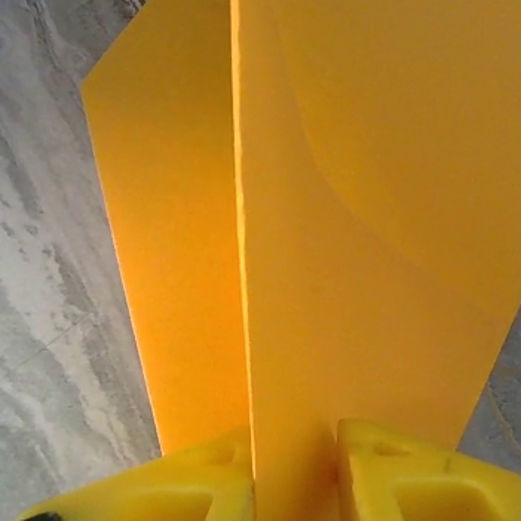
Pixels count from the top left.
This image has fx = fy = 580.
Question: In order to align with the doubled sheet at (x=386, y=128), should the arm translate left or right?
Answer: right

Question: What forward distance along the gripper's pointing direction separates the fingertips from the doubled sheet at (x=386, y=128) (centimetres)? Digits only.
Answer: 4.6

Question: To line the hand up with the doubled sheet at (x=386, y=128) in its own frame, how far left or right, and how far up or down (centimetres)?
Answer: right: 1.7, then up: 4.1

